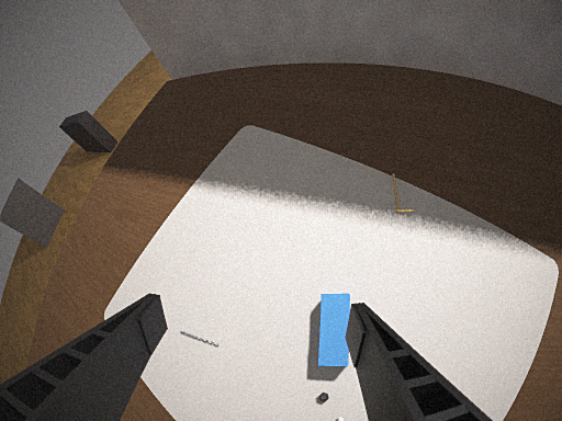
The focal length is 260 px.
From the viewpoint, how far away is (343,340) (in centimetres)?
22.6

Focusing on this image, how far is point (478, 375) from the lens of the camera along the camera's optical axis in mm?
175

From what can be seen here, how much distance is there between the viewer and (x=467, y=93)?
0.344 meters

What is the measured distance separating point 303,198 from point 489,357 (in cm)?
30.7

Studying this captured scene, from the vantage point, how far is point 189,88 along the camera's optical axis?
0.594 meters

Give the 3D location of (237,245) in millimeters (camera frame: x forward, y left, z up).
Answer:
(334, 57, -46)

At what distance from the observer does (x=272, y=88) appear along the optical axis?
0.480 meters

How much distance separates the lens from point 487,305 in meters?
0.206

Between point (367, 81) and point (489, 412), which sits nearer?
point (489, 412)

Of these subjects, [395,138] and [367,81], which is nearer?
[395,138]

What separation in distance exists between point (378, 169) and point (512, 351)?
29.3 cm

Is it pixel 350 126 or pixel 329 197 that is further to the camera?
pixel 350 126

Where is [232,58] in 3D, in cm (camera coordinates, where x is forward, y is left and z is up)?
(57.4, 12.6, 39.3)

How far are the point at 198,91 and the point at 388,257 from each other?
56.4 centimetres

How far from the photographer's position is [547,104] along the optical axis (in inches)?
11.00

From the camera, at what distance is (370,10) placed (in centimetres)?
35.4

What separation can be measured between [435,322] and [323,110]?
0.358 meters

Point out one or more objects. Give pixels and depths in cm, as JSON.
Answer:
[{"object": "block", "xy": [334, 330], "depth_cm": 23.3}, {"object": "hex key", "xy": [396, 197], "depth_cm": 29.7}]
